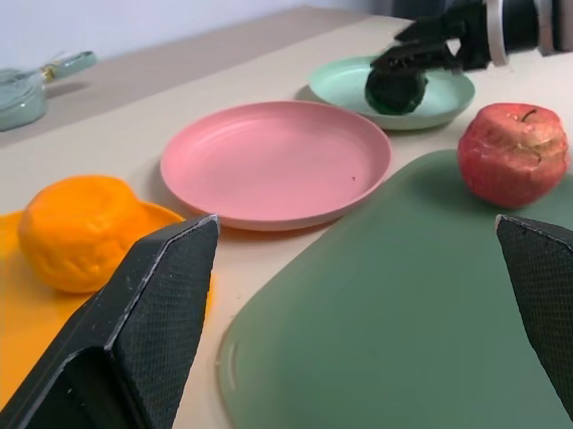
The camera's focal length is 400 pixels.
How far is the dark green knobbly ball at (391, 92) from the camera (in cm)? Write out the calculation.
Physical size ≈ 6.0 cm
Edge pixels: (365, 91), (423, 95)
Size in the image = sqrt((423 - 365)^2 + (95 - 91)^2) = 58 px
Depth = focal length * physical size / size in the image = 400 * 6.0 / 58 = 41.4 cm
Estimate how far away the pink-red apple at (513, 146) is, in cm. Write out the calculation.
Physical size ≈ 7.4 cm
Edge pixels: (513, 103), (513, 207)
Size in the image = 207 - 103 = 104 px
Depth = focal length * physical size / size in the image = 400 * 7.4 / 104 = 28.5 cm
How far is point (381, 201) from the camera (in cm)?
31.0
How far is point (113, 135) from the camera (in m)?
0.409
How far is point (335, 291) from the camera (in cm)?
23.9
